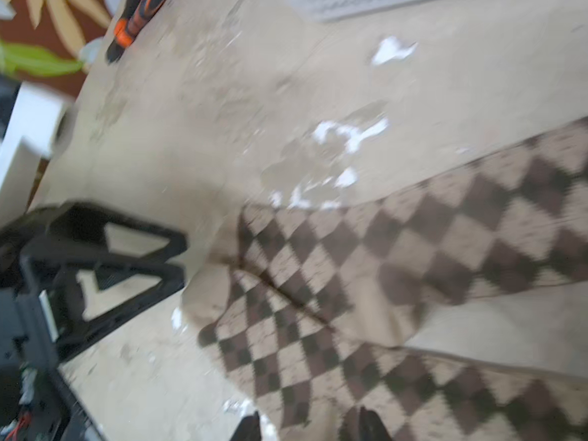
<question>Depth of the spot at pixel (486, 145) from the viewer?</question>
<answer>20.0 cm</answer>
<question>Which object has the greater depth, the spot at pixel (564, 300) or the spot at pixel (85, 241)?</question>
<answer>the spot at pixel (85, 241)</answer>
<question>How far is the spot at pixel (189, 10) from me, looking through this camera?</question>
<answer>46.4 cm</answer>
